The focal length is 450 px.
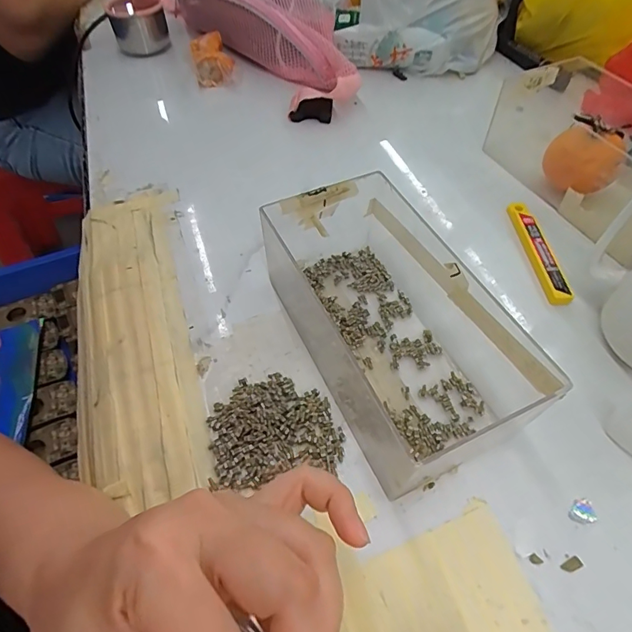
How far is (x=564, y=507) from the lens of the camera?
250mm

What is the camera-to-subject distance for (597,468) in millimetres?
262

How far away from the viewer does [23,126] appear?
75.2cm

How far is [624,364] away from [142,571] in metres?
0.304

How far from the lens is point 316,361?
0.289m

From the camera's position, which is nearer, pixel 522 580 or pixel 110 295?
pixel 522 580

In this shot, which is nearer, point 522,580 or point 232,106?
point 522,580

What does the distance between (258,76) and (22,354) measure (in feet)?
1.582

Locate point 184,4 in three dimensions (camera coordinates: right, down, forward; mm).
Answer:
(-177, -418, 577)

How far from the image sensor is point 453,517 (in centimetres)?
24.5

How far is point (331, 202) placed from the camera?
29.6cm

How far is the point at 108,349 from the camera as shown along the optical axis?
292mm

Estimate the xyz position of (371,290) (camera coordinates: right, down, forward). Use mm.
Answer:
(40, -19, 326)

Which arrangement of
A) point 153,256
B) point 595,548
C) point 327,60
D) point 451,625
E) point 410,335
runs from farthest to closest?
point 327,60, point 153,256, point 410,335, point 595,548, point 451,625

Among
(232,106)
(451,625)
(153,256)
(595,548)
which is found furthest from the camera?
(232,106)

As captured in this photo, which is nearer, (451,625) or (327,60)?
(451,625)

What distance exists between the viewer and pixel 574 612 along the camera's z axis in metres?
0.223

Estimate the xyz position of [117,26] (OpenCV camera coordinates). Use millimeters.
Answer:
(-235, -342, 506)

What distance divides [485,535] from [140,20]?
1.952 ft

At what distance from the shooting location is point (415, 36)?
489mm

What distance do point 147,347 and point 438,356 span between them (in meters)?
0.192

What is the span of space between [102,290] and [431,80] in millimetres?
436

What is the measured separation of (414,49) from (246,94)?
0.197m
